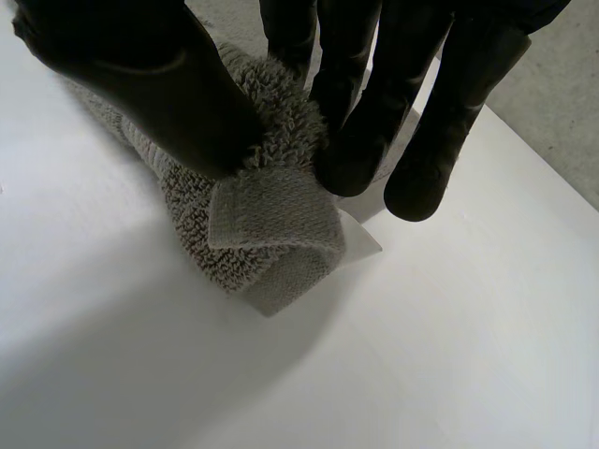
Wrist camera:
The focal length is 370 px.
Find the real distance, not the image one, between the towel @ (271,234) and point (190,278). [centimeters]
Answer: ~6.3 centimetres
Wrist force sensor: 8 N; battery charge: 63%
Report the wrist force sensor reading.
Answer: The wrist force sensor reads 8 N.
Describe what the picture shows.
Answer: A black robotic hand is holding a bunched grey terry cloth over a smooth white surface, with a speckled grey area in the background.
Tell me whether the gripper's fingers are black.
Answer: Yes, they are black.
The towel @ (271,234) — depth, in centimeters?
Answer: ~11.3 centimetres
